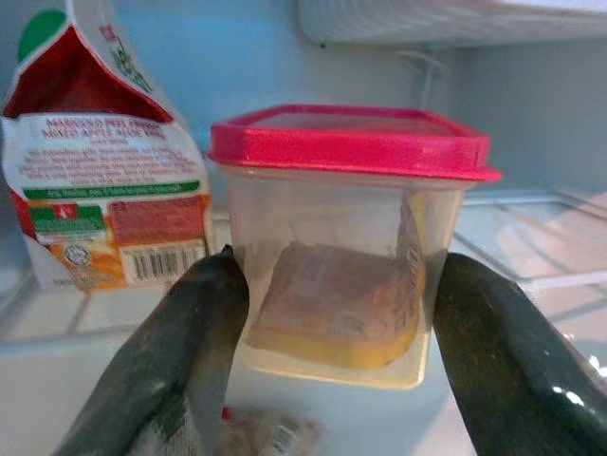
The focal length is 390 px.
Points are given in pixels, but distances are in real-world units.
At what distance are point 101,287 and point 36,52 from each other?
0.084 meters

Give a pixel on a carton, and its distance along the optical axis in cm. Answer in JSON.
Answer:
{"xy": [90, 180], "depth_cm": 13.3}

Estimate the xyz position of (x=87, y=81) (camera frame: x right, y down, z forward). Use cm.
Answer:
(-7.5, -5.0, 13.0)

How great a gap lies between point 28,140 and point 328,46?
0.841 feet

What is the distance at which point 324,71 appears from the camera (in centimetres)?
33.1

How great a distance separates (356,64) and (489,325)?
0.309 metres

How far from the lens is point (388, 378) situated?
0.107 meters

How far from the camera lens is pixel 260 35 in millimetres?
304

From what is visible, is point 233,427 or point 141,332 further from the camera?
point 233,427

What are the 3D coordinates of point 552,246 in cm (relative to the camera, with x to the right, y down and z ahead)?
(16.7, 1.3, 26.3)

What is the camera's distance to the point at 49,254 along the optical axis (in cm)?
14.1

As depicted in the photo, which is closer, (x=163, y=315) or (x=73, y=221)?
(x=163, y=315)

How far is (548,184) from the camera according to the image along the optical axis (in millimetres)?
288

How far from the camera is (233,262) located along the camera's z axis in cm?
9.9

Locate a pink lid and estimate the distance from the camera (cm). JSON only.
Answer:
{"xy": [352, 141], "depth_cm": 7.5}

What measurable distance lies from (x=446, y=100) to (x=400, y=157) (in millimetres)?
334

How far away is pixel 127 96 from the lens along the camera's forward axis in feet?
0.443

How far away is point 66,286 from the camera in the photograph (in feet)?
0.482

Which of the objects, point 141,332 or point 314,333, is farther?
point 314,333

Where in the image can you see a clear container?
(336,276)
